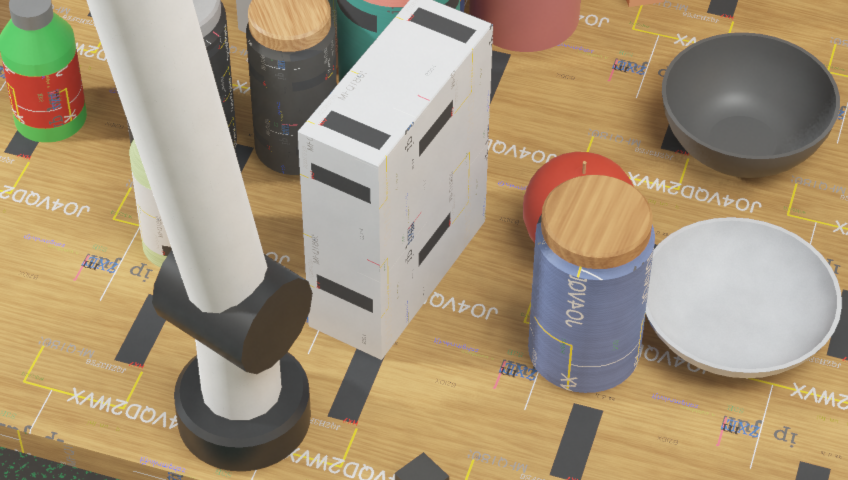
Q1. Find which of pixel (x=606, y=478) and the bowl at (x=749, y=103) lies farther from the camera.
1) pixel (x=606, y=478)
2) the bowl at (x=749, y=103)
A1. 2

Q2. Find which of pixel (x=0, y=20) and the jar at (x=590, y=283) lies farther from the camera.
1) the jar at (x=590, y=283)
2) pixel (x=0, y=20)
A2. 2

Q3. I'd like the distance from the camera to the bottle at (x=42, y=72).
1) 8 feet
2) 13 feet
3) 20 feet
4) 5 feet
A3. 4

Q4. How far away from the viewer does pixel (x=35, y=81) sit?
1) 3 feet
2) 2 feet
3) 8 feet
4) 5 feet
A4. 4

Q5. how about pixel (x=64, y=97), is it farther than 4 feet from the camera
1) Yes
2) No
A5. 1

Q6. If you measured straight from the bottle at (x=42, y=72) to pixel (x=480, y=93) with a ruler, what would you get?
1) 1 foot
2) 2 feet
A6. 1

